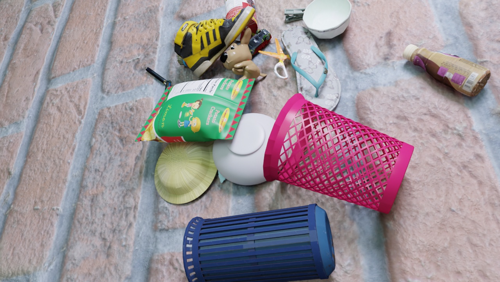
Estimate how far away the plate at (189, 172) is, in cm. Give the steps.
Opposite edges: (154, 171), (217, 171)
Physical span across the line of sight ≈ 14.9 cm
Span in the image = 217 - 154 = 63 px
Focal length ≈ 360 px
Depth = focal length * physical span / span in the image = 360 * 14.9 / 63 = 85.1 cm
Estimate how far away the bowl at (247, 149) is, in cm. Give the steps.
Opposite edges: (245, 113), (245, 185)
Physical span across the line of sight ≈ 15.9 cm
Span in the image = 185 - 113 = 72 px
Depth = focal length * physical span / span in the image = 360 * 15.9 / 72 = 79.5 cm
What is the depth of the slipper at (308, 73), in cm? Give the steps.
Opposite edges: (284, 30), (333, 110)
Physical span across the line of sight ≈ 21.9 cm
Span in the image = sqrt((333 - 284)^2 + (110 - 30)^2) = 94 px
Depth = focal length * physical span / span in the image = 360 * 21.9 / 94 = 83.9 cm
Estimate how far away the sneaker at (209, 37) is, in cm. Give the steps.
Opposite edges: (254, 8), (193, 74)
Physical span across the line of sight ≈ 22.9 cm
Span in the image = sqrt((254 - 193)^2 + (74 - 8)^2) = 90 px
Depth = focal length * physical span / span in the image = 360 * 22.9 / 90 = 91.6 cm
